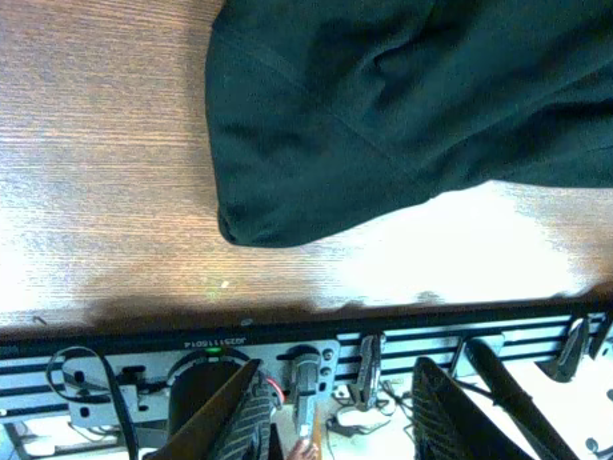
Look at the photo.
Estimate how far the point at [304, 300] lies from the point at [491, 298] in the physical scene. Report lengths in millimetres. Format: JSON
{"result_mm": 184}
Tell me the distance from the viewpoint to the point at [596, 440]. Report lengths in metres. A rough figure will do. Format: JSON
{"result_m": 0.54}
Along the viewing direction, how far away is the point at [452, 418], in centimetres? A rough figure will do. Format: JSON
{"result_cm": 7}
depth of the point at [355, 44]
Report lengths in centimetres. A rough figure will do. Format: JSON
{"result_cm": 26}
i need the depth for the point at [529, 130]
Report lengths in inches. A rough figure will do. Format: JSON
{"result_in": 12}
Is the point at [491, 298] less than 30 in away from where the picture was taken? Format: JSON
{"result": true}
